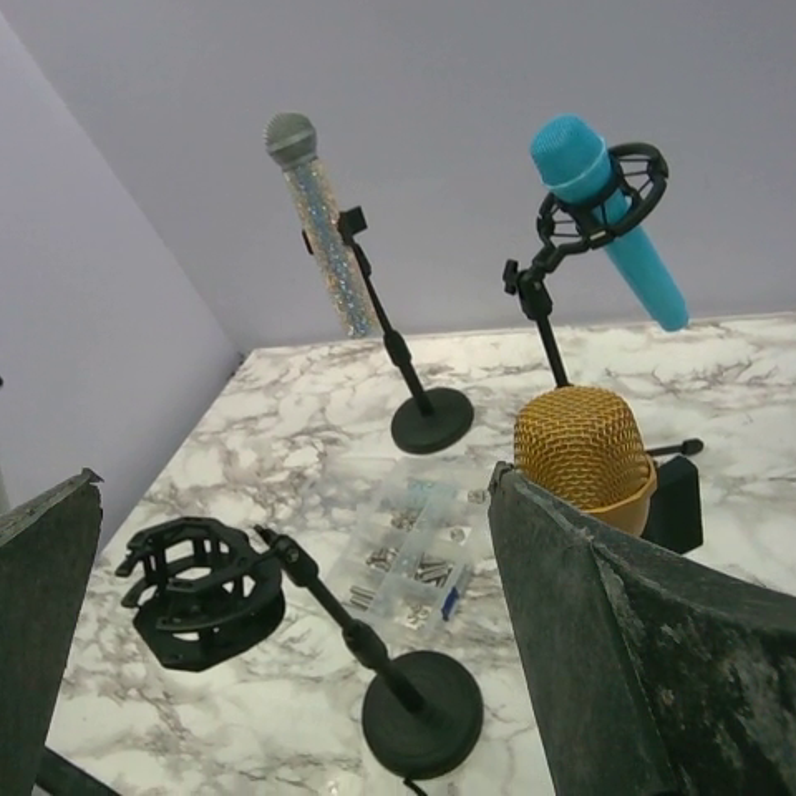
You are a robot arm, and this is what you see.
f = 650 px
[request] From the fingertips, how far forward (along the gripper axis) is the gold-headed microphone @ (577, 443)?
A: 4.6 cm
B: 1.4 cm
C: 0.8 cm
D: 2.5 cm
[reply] A: 4.6 cm
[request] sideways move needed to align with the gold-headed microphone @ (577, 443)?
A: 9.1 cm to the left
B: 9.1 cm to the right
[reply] B: 9.1 cm to the right
